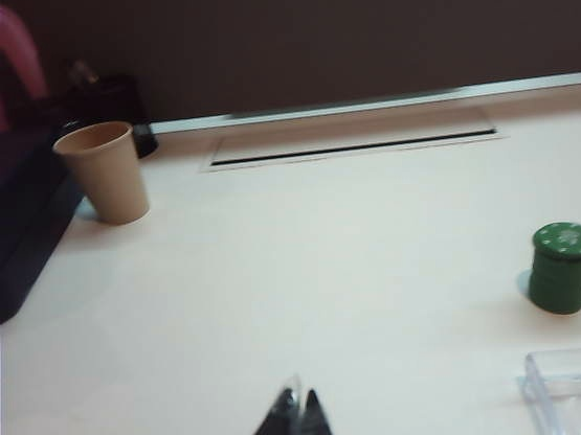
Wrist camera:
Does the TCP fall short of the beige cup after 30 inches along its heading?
Nope.

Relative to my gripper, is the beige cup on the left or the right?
Left, no doubt.

